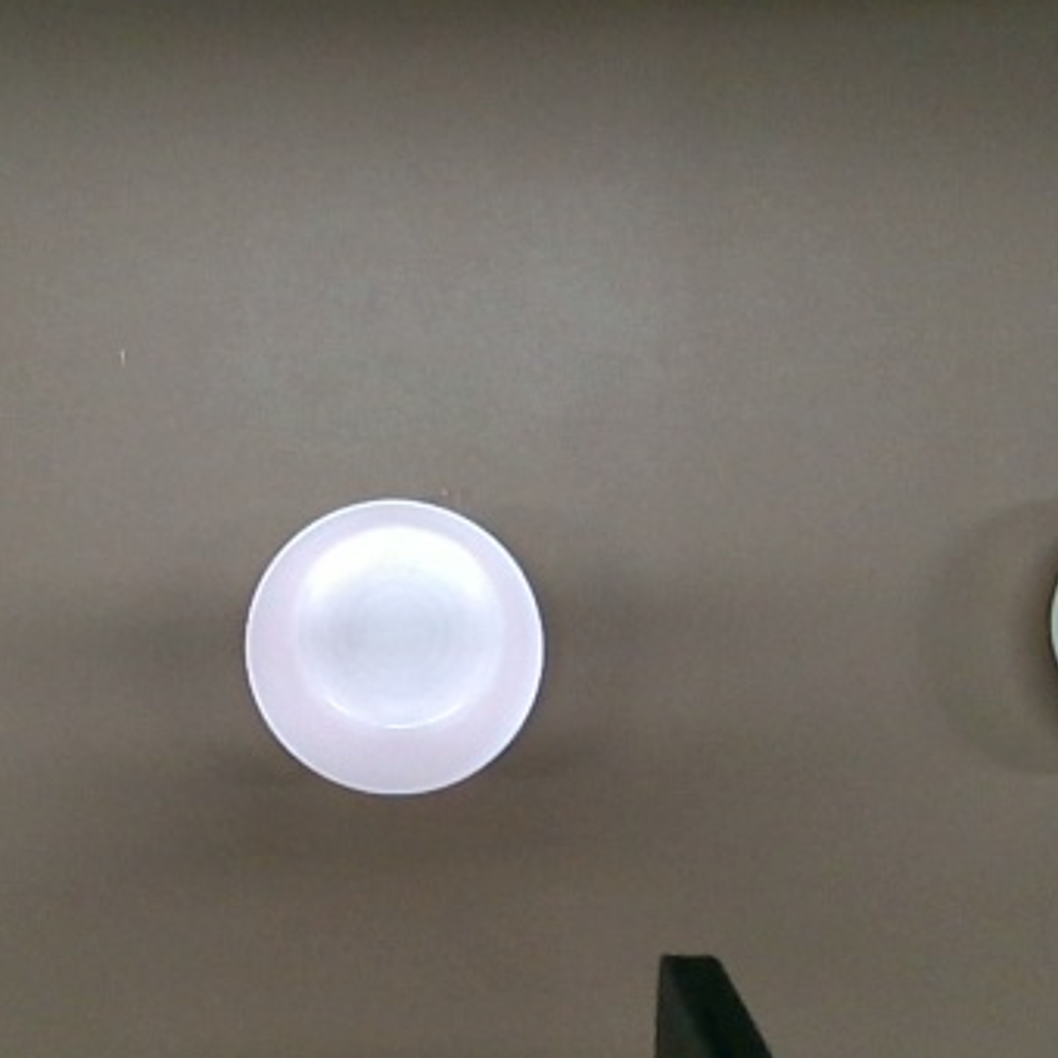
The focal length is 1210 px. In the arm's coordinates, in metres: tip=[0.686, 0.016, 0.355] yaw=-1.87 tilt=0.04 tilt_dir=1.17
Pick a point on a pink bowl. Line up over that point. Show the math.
Pink bowl: pixel (396, 648)
Going straight down, the gripper lands at: (395, 594)
Gap right in the image ≈ 0.000 m
Gap up in the image ≈ -0.024 m
Image right, in the arm's axes = (cos(yaw), sin(yaw)) = (cos(-1.87), sin(-1.87)) = (-0.295, -0.956)
Image up, in the arm's axes = (-sin(yaw), cos(yaw)) = (0.956, -0.295)
Move = gap right × image right + gap up × image up = 0.000 × (-0.295, -0.956) + (-0.024) × (0.956, -0.295) = (-0.023, 0.007) m
New position = tip + move = (0.686, 0.016) + (-0.023, 0.007) = (0.663, 0.023) m
Distance to move = √((-0.023)² + 0.007²) = 0.024 m
Lined up before the move (within 0.02 m)? 0.024 ≥ 0.02, so no
